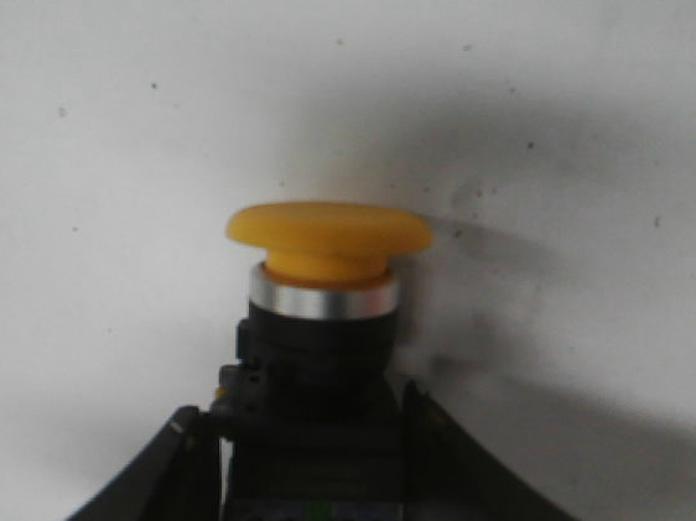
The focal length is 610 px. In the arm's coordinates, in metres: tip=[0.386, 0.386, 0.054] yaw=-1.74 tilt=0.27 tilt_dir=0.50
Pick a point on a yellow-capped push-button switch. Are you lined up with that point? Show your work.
Yellow-capped push-button switch: pixel (322, 244)
Where the gripper would land: (311, 449)
Offset right in the picture ~ 0.004 m
Offset up in the picture ~ 0.039 m
Picture right, in the arm's axes = (cos(yaw), sin(yaw)) = (cos(-1.74), sin(-1.74)) = (-0.168, -0.986)
Picture up, in the arm's axes = (-sin(yaw), cos(yaw)) = (0.986, -0.168)
Move = offset right * picture right + offset up * picture up = 0.004 * (-0.168, -0.986) + 0.039 * (0.986, -0.168) = (0.038, -0.010) m
Target = tip + move = (0.386, 0.386) + (0.038, -0.010) = (0.424, 0.376) m
Distance to move = sqrt(0.038**2 + (-0.010)**2) = 0.039 m
Lined up (within 0.02 m)? 0.039 >= 0.02, so no
